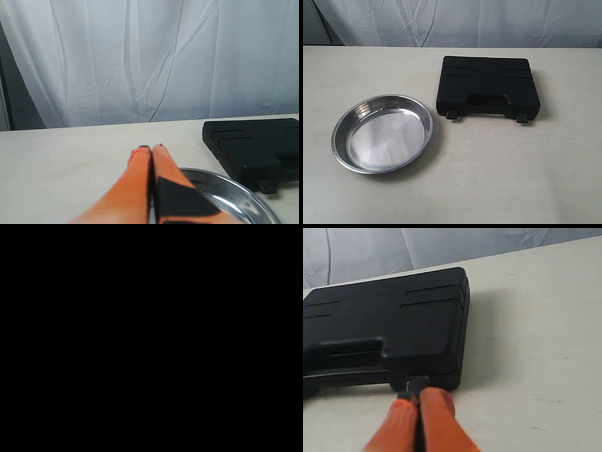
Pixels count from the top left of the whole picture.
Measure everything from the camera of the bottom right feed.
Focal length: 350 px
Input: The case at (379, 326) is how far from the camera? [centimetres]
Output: Looks like 43.5 centimetres.
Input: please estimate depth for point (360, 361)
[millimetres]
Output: Maybe 436 millimetres.
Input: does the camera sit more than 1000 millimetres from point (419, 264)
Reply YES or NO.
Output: NO
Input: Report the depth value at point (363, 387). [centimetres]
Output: The camera is 42.8 centimetres from point (363, 387).
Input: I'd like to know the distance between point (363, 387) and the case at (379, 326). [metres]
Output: I get 0.077 metres.
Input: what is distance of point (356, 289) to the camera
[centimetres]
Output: About 54.1 centimetres from the camera.
